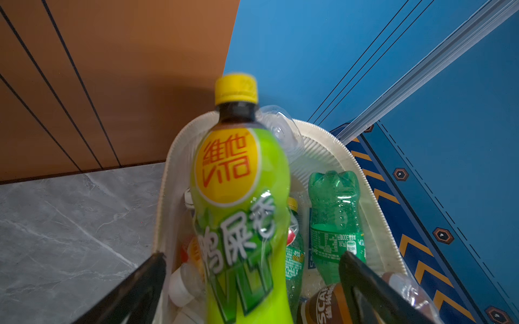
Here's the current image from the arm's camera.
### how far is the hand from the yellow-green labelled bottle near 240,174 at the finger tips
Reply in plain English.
Distance from the fingertips to the yellow-green labelled bottle near 240,174: 4.4 cm.

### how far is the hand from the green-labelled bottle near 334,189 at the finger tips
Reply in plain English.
Distance from the fingertips to the green-labelled bottle near 334,189: 16.3 cm.

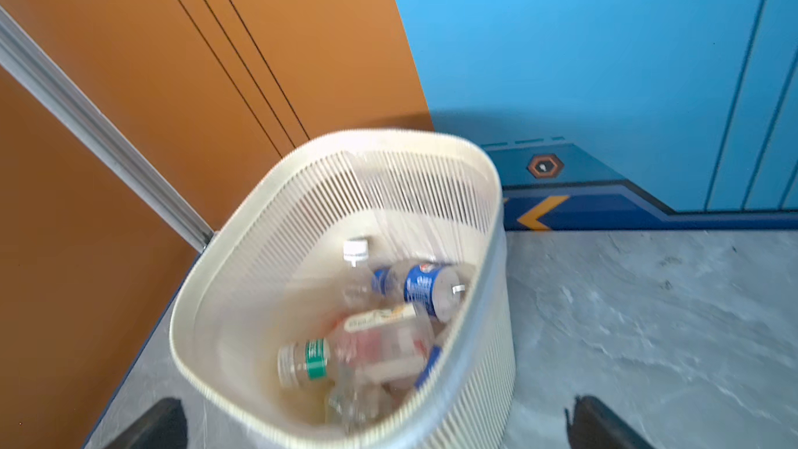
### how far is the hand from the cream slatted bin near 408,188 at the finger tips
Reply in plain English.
Distance from the fingertips to the cream slatted bin: 32.2 cm.

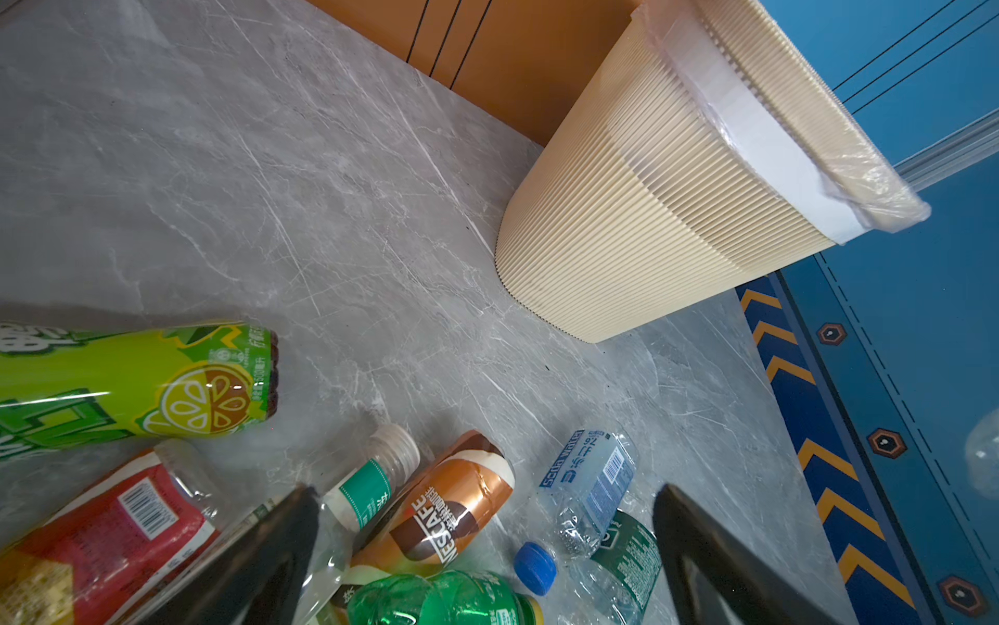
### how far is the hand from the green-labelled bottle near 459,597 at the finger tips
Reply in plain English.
Distance from the fingertips to the green-labelled bottle near 459,597: 15.9 cm.

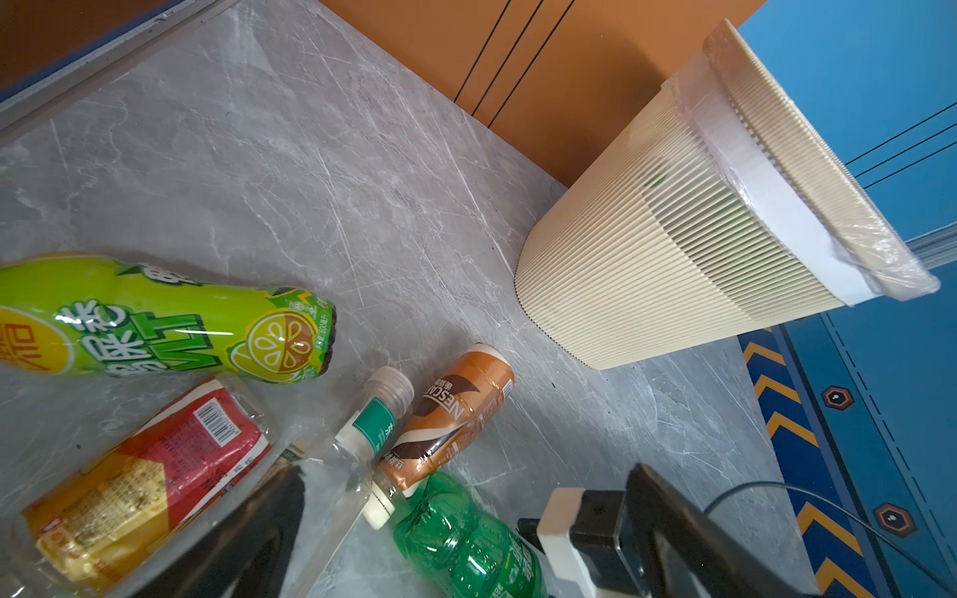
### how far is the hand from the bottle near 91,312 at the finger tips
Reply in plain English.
Distance from the fingertips to the bottle near 91,312: 22.5 cm.

